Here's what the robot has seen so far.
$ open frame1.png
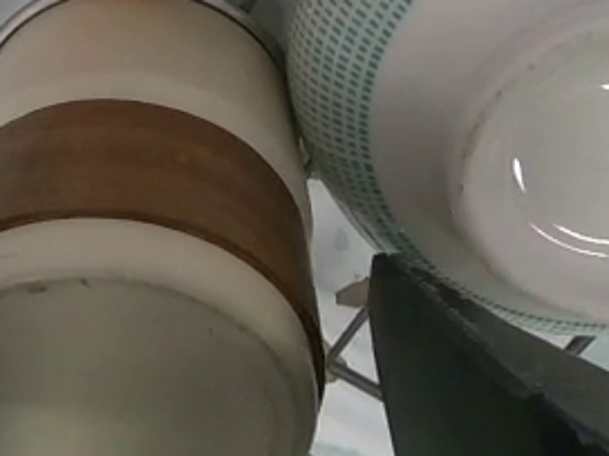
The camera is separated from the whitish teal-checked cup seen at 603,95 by 122 millimeters.
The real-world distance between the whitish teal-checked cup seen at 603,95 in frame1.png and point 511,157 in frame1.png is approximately 15 millimeters.
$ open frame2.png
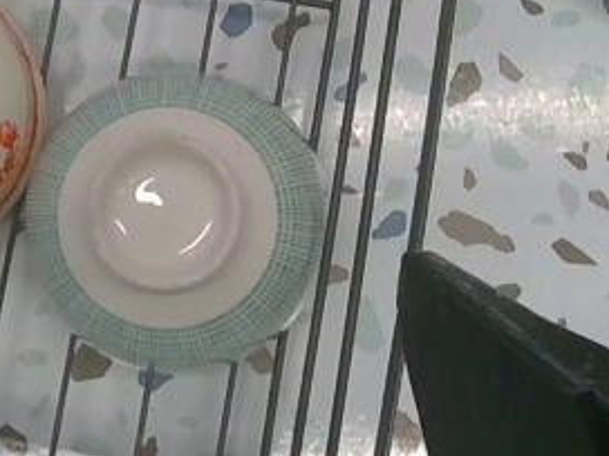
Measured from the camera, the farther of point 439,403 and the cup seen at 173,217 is the cup seen at 173,217.
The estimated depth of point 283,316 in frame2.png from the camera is 303 millimeters.
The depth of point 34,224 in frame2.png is 286 millimeters.
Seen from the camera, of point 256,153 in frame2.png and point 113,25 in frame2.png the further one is point 113,25 in frame2.png.
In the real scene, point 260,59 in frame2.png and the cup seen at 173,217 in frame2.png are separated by 110 millimeters, point to point.
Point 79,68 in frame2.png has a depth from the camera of 344 millimeters.
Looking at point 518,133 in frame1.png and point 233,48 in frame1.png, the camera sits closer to point 518,133 in frame1.png.
